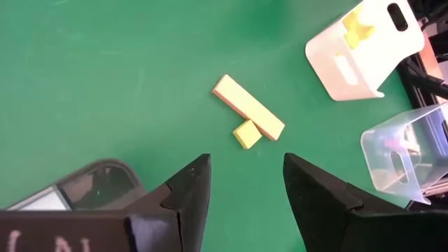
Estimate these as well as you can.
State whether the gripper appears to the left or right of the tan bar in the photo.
left
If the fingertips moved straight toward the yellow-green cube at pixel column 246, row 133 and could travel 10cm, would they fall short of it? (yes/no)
yes
